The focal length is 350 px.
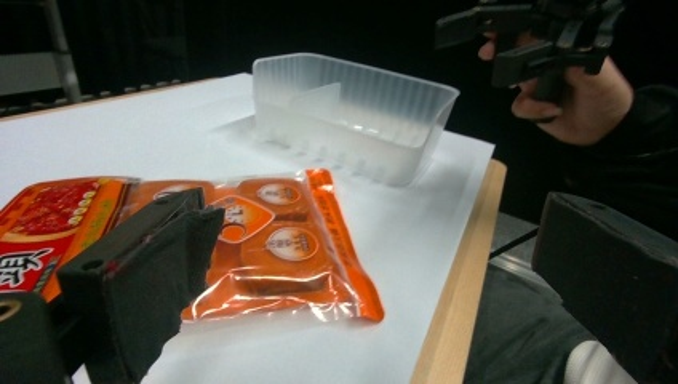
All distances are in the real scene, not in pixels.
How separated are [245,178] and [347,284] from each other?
0.153 meters

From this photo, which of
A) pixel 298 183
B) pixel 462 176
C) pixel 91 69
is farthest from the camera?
pixel 91 69

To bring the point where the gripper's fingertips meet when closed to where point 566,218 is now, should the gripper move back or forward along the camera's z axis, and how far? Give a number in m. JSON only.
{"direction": "back", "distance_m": 0.026}

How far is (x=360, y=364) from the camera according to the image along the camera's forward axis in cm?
20.4

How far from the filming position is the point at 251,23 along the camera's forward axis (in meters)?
1.421

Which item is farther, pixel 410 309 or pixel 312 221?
pixel 312 221

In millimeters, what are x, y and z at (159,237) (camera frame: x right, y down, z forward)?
(-32, 8, 62)

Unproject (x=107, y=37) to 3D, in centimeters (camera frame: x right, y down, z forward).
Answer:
(-140.0, -93.6, 208.3)

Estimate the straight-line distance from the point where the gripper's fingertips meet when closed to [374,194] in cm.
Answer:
26.4

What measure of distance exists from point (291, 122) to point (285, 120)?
10 millimetres

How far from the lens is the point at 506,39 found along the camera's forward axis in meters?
0.309

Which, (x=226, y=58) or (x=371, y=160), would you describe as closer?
(x=371, y=160)

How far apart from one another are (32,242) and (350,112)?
392 mm

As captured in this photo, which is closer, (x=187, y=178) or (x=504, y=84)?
(x=504, y=84)

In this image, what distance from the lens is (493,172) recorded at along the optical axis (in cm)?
48.7

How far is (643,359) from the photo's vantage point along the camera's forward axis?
0.069 m

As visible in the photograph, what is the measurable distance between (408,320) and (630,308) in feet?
0.583

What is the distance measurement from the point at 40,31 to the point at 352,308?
2.092 m

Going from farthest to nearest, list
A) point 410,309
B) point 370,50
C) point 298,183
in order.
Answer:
1. point 370,50
2. point 298,183
3. point 410,309

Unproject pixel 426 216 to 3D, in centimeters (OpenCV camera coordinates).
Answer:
(8.7, 2.5, 34.9)

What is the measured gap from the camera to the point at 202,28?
1464mm

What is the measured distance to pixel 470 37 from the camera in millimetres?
314

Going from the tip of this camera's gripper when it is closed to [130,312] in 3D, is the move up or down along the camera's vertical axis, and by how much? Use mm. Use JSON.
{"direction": "down", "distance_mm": 18}

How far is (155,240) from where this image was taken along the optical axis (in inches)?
2.40

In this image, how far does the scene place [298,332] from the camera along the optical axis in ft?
0.708

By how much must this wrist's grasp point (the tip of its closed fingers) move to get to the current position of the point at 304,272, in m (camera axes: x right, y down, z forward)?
(-0.033, 0.052, 0.120)

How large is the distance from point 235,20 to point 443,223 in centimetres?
143.5
